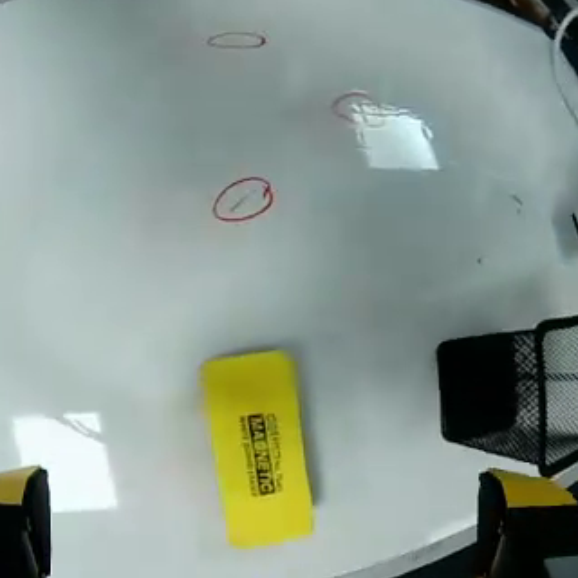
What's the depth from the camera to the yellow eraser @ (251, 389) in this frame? 0.196 metres
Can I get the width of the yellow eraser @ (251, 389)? 0.047 metres
